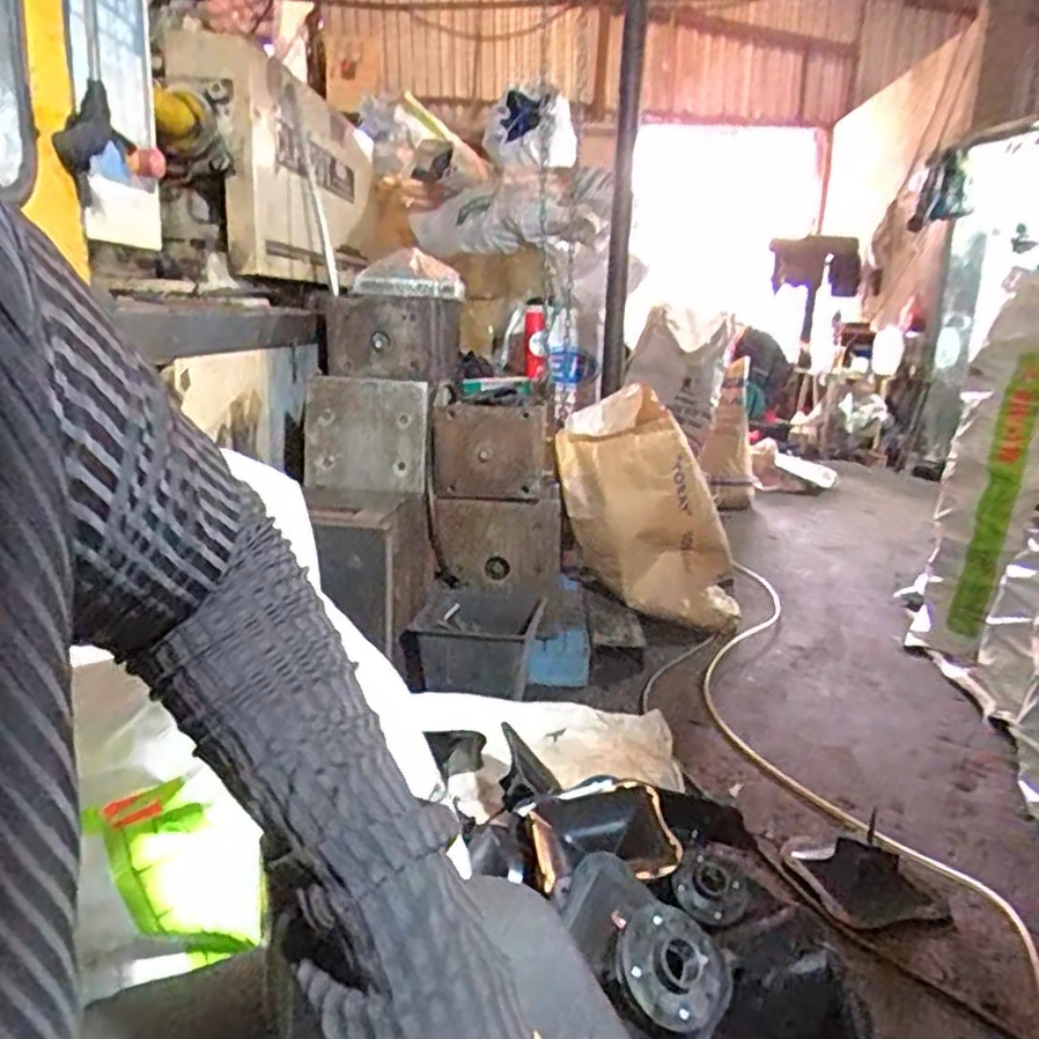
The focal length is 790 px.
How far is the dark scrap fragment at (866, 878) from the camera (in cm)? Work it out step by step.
Endpoints: (781, 850), (951, 919)
True size ≈ 26.9 cm
Apparent size = sqrt((951 - 781)^2 + (919 - 850)^2) = 183 px
Distance = focal length * true size / apparent size = 790 * 26.9 / 183 = 116.1 cm
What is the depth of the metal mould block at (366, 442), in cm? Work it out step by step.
Endpoints: (304, 435), (427, 435)
True size ≈ 26.1 cm
Apparent size = 427 - 304 = 123 px
Distance = focal length * true size / apparent size = 790 * 26.1 / 123 = 167.6 cm
